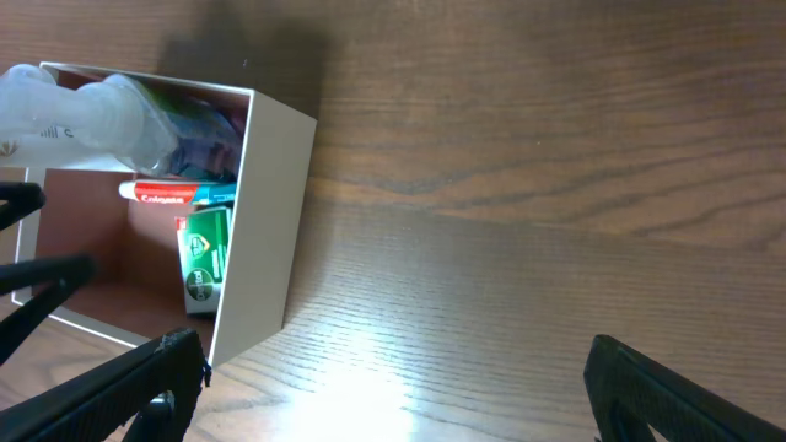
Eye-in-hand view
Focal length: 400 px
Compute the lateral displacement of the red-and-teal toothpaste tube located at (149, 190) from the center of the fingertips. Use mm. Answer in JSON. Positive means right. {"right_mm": -219}
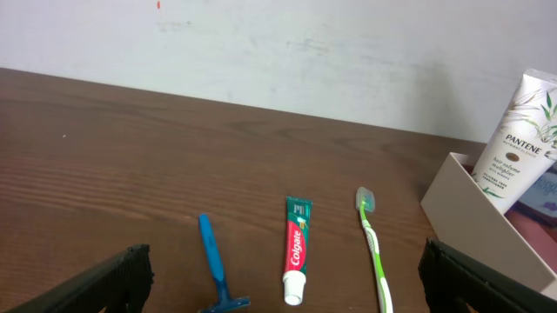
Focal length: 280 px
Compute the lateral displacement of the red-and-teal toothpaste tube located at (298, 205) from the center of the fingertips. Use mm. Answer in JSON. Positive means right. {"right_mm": 23}
